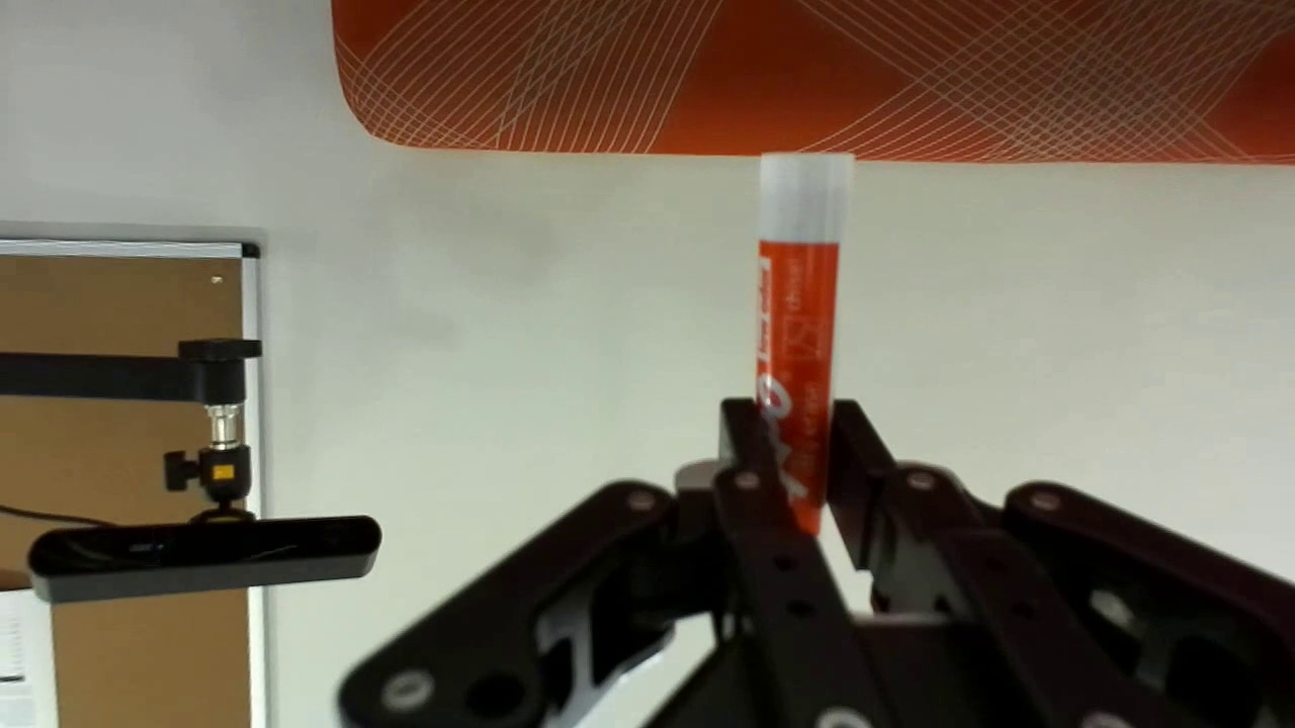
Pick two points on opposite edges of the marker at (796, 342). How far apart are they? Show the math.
Real size ≈ 1.5 cm
Edge pixels: (759, 339), (832, 345)
Size in pixels = √((832 − 759)² + (345 − 339)²) = 73 px
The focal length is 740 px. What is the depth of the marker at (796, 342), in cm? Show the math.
Distance = focal length × real size ÷ size in pixels = 740 × 1.5 ÷ 73 = 15.2 cm
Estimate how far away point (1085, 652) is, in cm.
7.9
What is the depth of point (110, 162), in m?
1.001
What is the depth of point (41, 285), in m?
1.014
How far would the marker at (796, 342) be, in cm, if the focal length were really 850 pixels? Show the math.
Distance = focal length × real size ÷ size in pixels = 850 × 1.5 ÷ 73 = 17.5 cm
